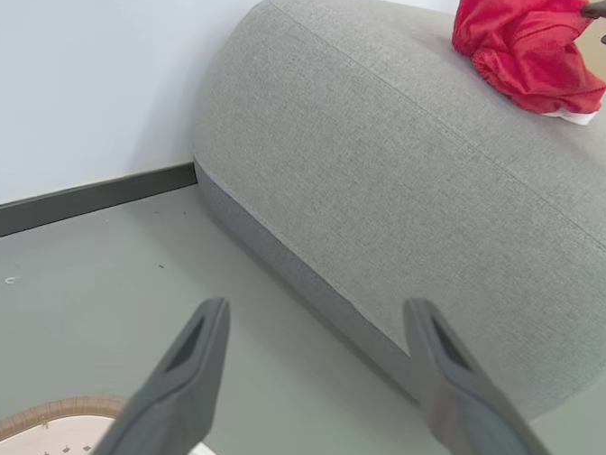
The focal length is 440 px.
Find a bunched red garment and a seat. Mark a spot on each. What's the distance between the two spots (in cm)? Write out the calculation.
Bunched red garment: at (524, 37), depth ~ 42.6 cm
Seat: at (425, 181), depth ~ 42.2 cm
Offset in the image plane ~ 17.3 cm
Depth offset = 42.6 - 42.2 = 0.4 cm
Straight-line distance = sqrt(offset in the image plane**2 + depth offset**2) = sqrt(17.3**2 + 0.4**2) = 17.3 cm
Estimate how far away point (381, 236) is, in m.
0.46
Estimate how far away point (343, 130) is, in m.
0.45
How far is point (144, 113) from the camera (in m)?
0.56
